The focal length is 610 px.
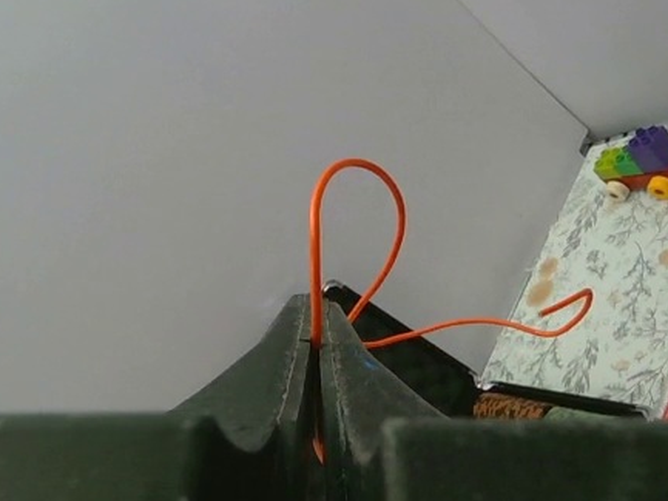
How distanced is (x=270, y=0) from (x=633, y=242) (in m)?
0.493

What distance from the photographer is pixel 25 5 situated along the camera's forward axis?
1.895ft

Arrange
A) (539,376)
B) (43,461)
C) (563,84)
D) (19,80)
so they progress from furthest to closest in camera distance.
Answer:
(563,84) > (539,376) > (19,80) > (43,461)

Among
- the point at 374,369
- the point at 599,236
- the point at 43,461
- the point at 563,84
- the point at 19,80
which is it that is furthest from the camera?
the point at 563,84

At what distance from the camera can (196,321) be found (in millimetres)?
626

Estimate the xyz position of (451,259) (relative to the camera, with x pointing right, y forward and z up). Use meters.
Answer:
(0.147, 0.766, -0.011)

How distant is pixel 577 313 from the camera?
24.71 inches

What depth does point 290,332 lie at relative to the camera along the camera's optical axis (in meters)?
0.114

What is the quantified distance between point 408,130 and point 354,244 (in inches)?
6.53

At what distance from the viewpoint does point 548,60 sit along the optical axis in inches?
32.41

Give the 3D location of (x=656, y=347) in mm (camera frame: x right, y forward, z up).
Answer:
(300, 566, -90)

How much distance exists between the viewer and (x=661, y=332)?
574 mm

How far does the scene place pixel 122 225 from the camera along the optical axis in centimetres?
60.3

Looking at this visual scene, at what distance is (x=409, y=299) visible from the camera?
2.409 ft

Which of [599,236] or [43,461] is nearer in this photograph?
[43,461]

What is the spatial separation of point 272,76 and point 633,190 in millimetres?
450

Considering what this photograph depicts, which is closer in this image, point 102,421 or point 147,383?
point 102,421

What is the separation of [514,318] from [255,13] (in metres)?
0.482

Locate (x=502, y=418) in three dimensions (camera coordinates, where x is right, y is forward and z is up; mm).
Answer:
(165, 600, -165)

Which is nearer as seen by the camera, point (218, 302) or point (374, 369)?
point (374, 369)

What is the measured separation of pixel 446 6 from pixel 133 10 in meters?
0.410

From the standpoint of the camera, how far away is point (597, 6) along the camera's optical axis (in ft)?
2.355

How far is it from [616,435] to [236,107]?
66.4cm
